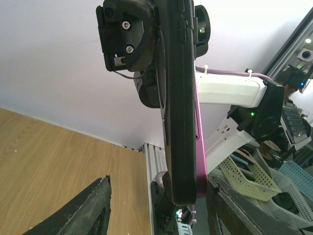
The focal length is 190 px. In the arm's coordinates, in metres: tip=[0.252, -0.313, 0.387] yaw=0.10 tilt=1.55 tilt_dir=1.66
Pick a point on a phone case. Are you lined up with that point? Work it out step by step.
Phone case: at (176, 122)
Spot straight below the gripper: (157, 188)
Error right in the image ≈ -0.006 m (measured parallel to the ground, though from here the point appears right of the landing spot)
Error up in the image ≈ 0.011 m
Image right, in the arm's axes = (cos(yaw), sin(yaw)) = (cos(0.10), sin(0.10)) = (0.995, 0.100)
Image up, in the arm's axes = (-sin(yaw), cos(yaw)) = (-0.100, 0.995)
Move = error right * image right + error up * image up = -0.006 * (0.995, 0.100) + 0.011 * (-0.100, 0.995) = (-0.007, 0.010) m
Goal = tip + move = (0.252, -0.313) + (-0.007, 0.010) = (0.245, -0.303) m
Distance to move = sqrt((-0.007)^2 + 0.010^2) = 0.012 m
Lined up (within 0.02 m)? 0.012 < 0.02, so yes
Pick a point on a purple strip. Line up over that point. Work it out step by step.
Purple strip: at (200, 146)
Spot straight below the gripper: (157, 188)
Error right in the image ≈ 0.010 m
Error up in the image ≈ 0.007 m
Image right, in the arm's axes = (cos(yaw), sin(yaw)) = (cos(0.10), sin(0.10)) = (0.995, 0.100)
Image up, in the arm's axes = (-sin(yaw), cos(yaw)) = (-0.100, 0.995)
Move = error right * image right + error up * image up = 0.010 * (0.995, 0.100) + 0.007 * (-0.100, 0.995) = (0.009, 0.008) m
Goal = tip + move = (0.252, -0.313) + (0.009, 0.008) = (0.261, -0.305) m
Distance to move = sqrt(0.009^2 + 0.008^2) = 0.012 m
Lined up to begin with (within 0.02 m)? 0.012 < 0.02, so yes
